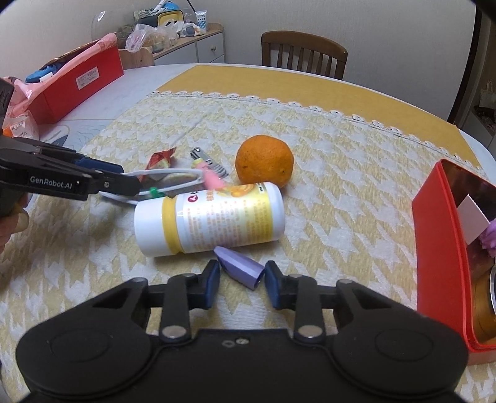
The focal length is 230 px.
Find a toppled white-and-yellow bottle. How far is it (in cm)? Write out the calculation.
Location: (211, 219)
Edges: (134, 230), (284, 209)
Apparent size = √((284 − 134)² + (230 − 209)²) = 151 px
Real size ≈ 10.7 cm
Distance from the camera = focal length × real size / apparent size = 230 × 10.7 / 151 = 16.3 cm
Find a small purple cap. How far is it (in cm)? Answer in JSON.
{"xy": [240, 267], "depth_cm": 14.2}
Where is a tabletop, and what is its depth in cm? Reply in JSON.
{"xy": [341, 174], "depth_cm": 23.8}
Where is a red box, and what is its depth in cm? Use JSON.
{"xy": [434, 248], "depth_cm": 14.2}
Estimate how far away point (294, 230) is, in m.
0.195
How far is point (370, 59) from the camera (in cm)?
81.3
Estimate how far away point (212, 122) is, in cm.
31.0
